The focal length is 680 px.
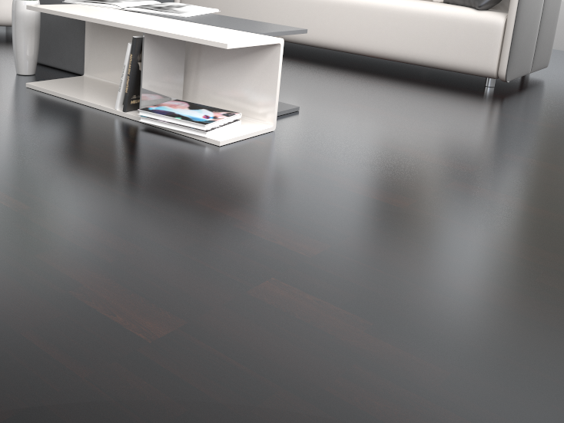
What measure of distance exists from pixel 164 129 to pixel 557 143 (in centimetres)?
140

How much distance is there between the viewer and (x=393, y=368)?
1072mm

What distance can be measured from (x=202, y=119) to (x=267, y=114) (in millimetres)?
245

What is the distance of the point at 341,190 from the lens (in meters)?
1.78

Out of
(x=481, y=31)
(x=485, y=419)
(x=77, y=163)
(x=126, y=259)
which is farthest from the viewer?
(x=481, y=31)

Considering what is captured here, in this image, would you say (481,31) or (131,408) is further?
(481,31)

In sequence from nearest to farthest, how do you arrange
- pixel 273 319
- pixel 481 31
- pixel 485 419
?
pixel 485 419, pixel 273 319, pixel 481 31

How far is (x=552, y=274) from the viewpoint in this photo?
1.44 m

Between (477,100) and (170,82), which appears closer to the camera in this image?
(170,82)

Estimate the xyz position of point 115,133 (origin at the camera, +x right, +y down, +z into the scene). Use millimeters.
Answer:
(-514, -237, 2059)

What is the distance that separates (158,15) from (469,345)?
5.89ft

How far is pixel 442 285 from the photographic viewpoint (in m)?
1.35

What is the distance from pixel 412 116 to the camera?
105 inches

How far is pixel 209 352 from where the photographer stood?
1.06 m

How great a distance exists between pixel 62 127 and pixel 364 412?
1448 millimetres

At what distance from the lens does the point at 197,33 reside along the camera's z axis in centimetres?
208

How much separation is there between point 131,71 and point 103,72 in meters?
0.54

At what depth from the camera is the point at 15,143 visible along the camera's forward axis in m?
1.88

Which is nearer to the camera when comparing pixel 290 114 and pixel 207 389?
pixel 207 389

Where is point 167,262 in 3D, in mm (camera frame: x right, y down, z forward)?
(-219, 96, 1308)

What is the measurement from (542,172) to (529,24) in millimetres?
1585

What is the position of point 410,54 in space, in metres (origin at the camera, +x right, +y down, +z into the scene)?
(0.68, -0.83, 3.54)

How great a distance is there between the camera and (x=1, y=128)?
1.99 m
